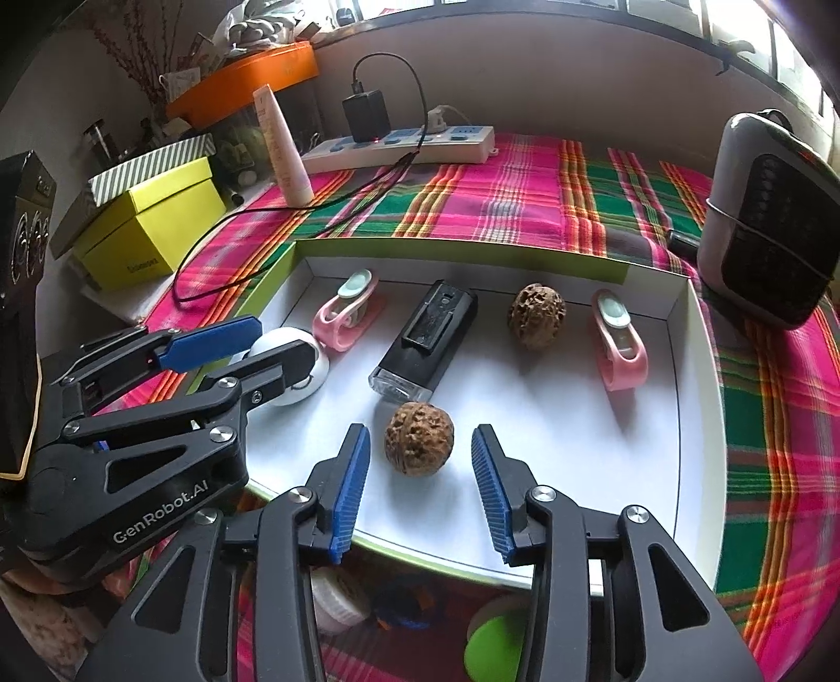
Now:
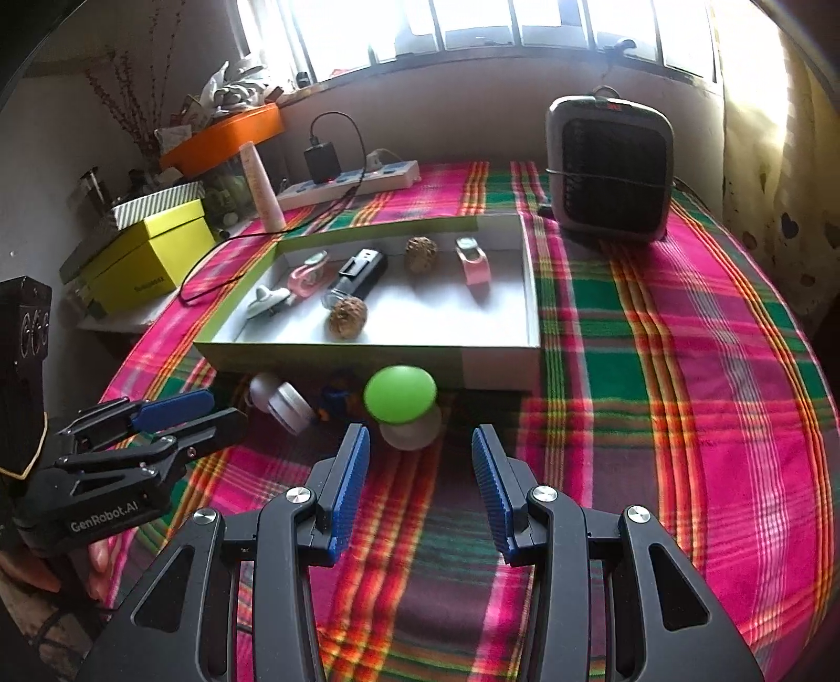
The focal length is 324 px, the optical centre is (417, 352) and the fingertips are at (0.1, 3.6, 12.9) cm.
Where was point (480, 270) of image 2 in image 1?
[636, 374]
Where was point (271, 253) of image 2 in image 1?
[288, 258]
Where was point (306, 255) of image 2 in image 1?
[342, 271]
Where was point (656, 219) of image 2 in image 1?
[808, 311]
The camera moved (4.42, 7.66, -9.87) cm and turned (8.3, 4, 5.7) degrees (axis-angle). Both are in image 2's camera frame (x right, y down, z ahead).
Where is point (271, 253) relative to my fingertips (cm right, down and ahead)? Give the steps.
Match in image 1: (288, 258)
Lens distortion: too large to triangulate
Depth ≈ 29.1 cm
Right of the camera ≈ -14.7 cm
Down from the camera ≈ -9.9 cm
Offset = (right, down, depth) - fingertips = (-14.7, -9.9, 29.1) - (0.1, 3.6, 12.9) = (-14.8, -13.5, 16.2) cm
Between the fingers? no
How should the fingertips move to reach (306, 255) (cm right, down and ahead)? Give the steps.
Match in image 1: (342, 271)
Lens distortion: small
Corrected for the turn = (342, 271) rotated by (-8.3, -4, -5.7) degrees = (314, 327)
Parallax in y = 327 - 255 = 72 px
Pixels from centre = 327 - 352 = -25 px
Depth = (focal length × move down - pixels from centre × move ahead) / parallax = (324 × 7.66 - (-25) × (-9.87)) / 72 = (2481.84 - 246.75) / 72 = 2235.09 / 72 = 31.0 cm
Right of the camera ≈ -11.4 cm
Down from the camera ≈ -9.9 cm
Offset = (right, down, depth) - fingertips = (-11.4, -9.9, 31.0) - (0.1, 3.6, 12.9) = (-11.5, -13.5, 18.1) cm
Between the fingers? no
